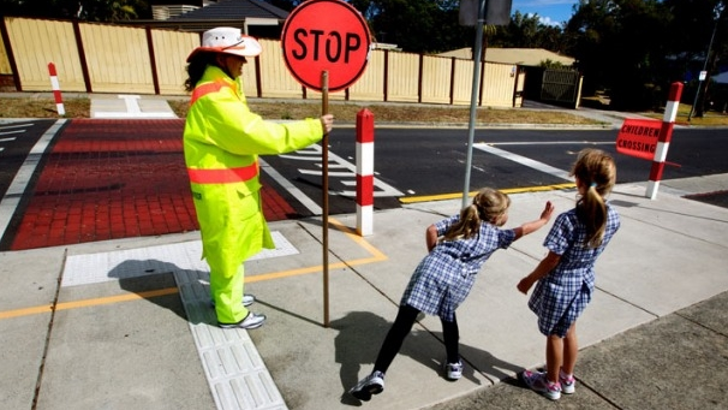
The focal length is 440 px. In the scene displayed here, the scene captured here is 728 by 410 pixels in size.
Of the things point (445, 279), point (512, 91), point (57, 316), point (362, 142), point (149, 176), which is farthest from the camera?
point (512, 91)

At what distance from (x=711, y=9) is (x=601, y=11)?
96.1ft

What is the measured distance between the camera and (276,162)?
7.76 meters

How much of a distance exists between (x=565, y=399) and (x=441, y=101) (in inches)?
811

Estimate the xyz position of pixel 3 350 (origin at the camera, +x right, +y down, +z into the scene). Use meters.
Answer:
(-2.21, 0.89, 2.70)

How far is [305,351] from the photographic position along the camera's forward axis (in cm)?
285

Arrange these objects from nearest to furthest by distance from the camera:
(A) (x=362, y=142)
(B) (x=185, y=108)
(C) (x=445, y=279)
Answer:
(C) (x=445, y=279), (A) (x=362, y=142), (B) (x=185, y=108)

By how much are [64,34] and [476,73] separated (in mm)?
14872

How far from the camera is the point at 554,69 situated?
103 ft

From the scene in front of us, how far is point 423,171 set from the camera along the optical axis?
8.11m

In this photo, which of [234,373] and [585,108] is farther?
[585,108]

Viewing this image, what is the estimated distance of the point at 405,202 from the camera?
6.23 metres

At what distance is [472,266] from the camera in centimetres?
242

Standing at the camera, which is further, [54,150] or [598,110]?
[598,110]

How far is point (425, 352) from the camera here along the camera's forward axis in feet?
9.57

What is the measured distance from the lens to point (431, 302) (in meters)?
2.37

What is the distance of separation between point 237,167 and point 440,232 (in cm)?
129

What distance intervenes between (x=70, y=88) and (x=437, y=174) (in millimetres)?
13366

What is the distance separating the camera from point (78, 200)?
5333 millimetres

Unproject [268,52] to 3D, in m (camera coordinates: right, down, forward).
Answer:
(-3.71, -5.94, 17.21)

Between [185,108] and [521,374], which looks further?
[185,108]

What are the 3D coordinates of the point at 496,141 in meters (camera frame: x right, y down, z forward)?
(3.67, -1.76, 12.25)

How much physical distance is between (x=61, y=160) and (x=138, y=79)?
9.89 meters
